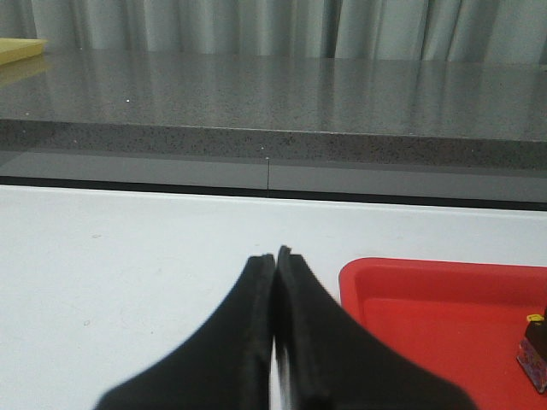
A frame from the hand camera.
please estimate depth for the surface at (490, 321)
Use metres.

0.365 meters

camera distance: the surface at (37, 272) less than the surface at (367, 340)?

no

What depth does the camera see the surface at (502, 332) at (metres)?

0.353 meters

